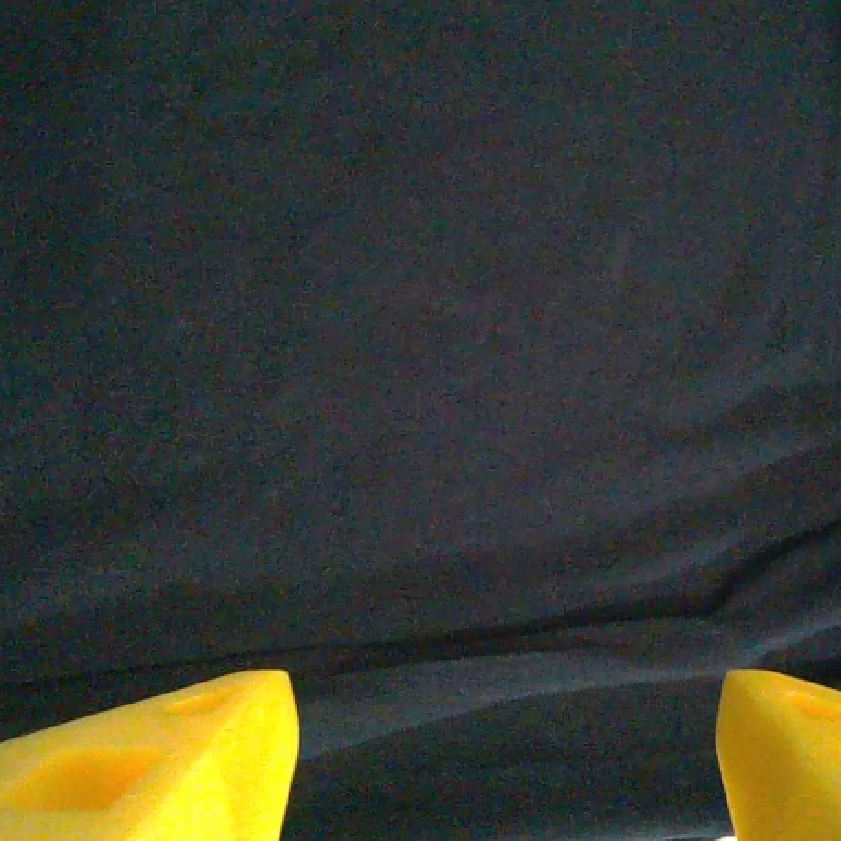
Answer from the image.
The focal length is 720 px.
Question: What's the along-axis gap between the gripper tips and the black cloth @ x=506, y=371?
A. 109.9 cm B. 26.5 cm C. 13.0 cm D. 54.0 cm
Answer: C

